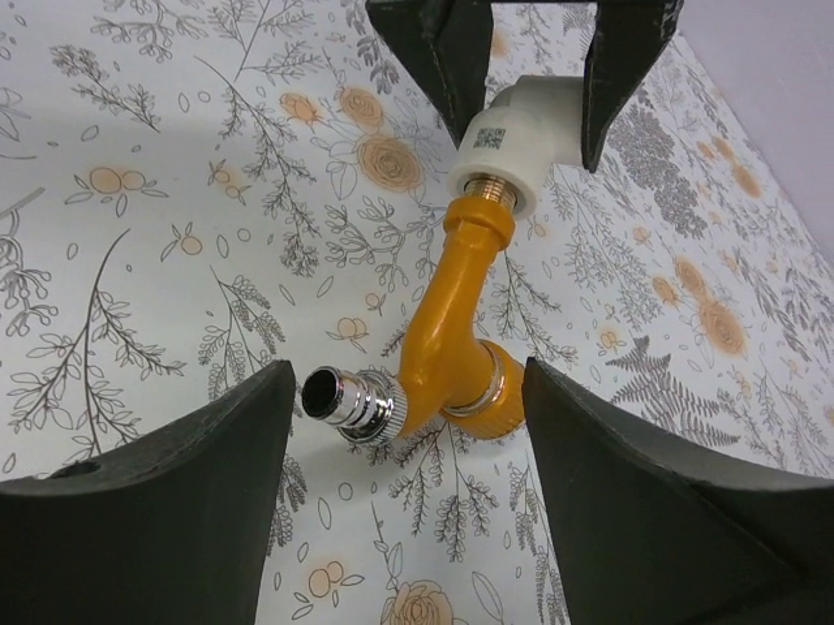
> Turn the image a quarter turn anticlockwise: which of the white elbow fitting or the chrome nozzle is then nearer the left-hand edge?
the white elbow fitting
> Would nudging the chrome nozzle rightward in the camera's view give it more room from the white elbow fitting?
no
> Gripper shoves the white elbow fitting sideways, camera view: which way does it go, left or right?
right
